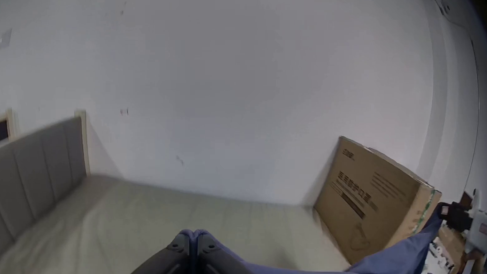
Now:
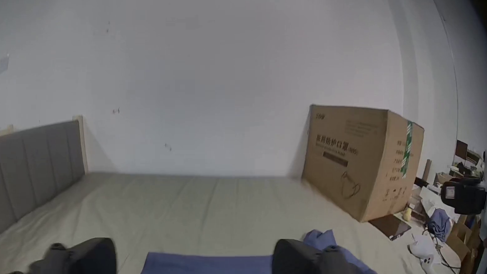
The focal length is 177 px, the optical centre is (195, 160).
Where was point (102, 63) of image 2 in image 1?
[112, 52]
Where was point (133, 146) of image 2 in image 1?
[141, 154]
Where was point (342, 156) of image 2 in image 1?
[361, 207]
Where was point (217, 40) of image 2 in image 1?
[255, 44]
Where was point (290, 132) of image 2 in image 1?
[314, 162]
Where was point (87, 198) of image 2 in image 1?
[88, 216]
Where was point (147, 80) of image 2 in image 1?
[164, 81]
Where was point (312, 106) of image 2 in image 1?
[341, 138]
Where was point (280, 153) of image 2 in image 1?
[298, 182]
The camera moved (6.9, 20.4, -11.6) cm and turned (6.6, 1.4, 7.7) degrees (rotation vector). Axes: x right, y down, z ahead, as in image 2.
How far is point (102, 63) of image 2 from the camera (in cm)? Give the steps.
In image 1: (112, 52)
Lens distortion: too large to triangulate
Depth: about 91.2 cm
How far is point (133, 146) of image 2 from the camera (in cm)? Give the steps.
In image 1: (141, 154)
Lens distortion: small
Without the rotation = (141, 154) rotated by (-6.6, -1.4, -7.7) degrees = (137, 182)
Disparity in y = 182 - 146 = 36 px
Pixels from centre = 182 - 160 = 22 px
Depth = (focal length * move down - pixels from centre * move ahead) / disparity = (177 * 20.4 - 22 * (-11.6)) / 36 = (3610.8 - (-255.2)) / 36 = 3866 / 36 = 107.4 cm
